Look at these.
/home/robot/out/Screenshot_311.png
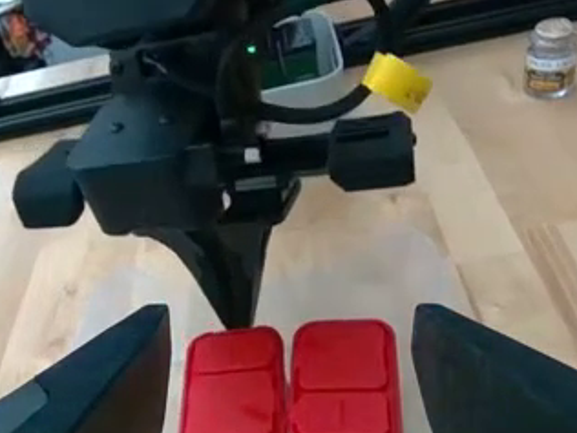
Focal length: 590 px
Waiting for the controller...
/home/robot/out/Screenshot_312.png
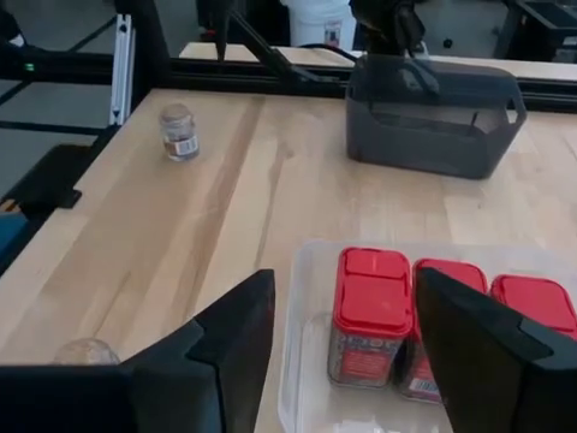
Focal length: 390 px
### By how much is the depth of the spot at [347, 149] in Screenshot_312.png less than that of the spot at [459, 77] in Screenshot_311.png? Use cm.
11.6 cm

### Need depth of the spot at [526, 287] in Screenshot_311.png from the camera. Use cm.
39.2 cm

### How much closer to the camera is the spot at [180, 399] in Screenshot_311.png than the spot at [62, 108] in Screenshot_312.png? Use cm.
192.3 cm

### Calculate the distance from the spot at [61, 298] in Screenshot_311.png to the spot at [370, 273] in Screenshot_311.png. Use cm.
24.0 cm

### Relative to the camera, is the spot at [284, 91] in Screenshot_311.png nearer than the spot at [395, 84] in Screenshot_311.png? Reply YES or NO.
NO

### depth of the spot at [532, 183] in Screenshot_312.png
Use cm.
44.7 cm

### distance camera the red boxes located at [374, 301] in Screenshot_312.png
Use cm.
23.7 cm

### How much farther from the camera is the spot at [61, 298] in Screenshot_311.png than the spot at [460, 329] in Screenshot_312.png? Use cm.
37.5 cm

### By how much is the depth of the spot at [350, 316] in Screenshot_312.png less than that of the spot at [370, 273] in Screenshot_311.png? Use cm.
19.5 cm

